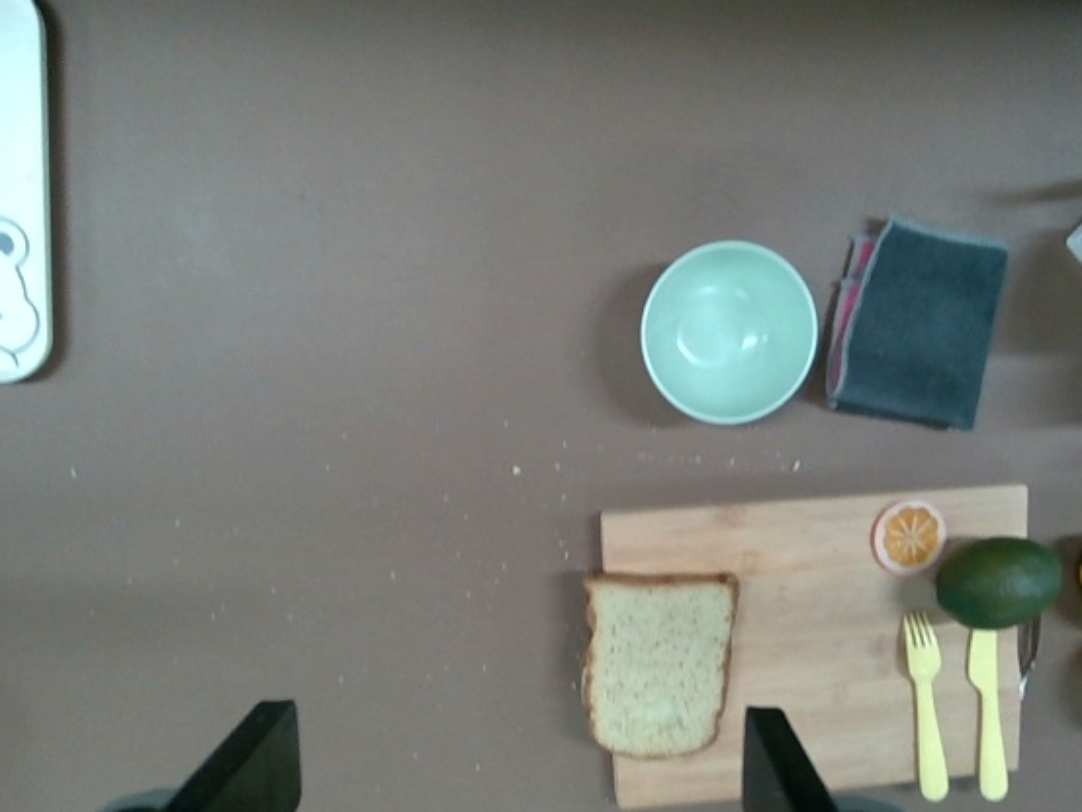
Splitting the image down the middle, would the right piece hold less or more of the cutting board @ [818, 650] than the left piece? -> More.
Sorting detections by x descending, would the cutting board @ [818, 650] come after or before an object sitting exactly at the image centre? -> Before.
